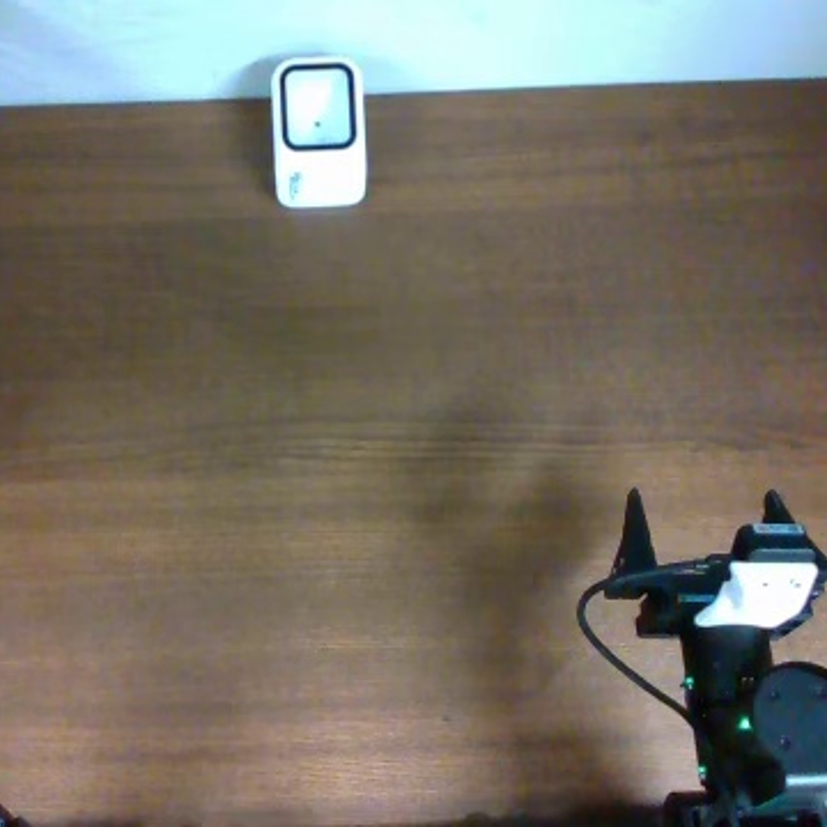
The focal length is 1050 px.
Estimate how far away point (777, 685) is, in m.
0.607
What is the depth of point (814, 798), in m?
0.614
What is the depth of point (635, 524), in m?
0.741
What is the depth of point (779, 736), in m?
0.593
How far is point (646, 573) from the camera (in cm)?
70.9
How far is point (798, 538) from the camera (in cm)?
72.8
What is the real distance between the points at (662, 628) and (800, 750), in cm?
15.4
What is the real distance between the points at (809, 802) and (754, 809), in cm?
3.5
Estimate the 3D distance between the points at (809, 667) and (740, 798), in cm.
9.1
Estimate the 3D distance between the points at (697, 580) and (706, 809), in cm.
14.6
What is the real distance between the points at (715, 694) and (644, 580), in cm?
8.5
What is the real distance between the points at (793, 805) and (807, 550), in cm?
17.3
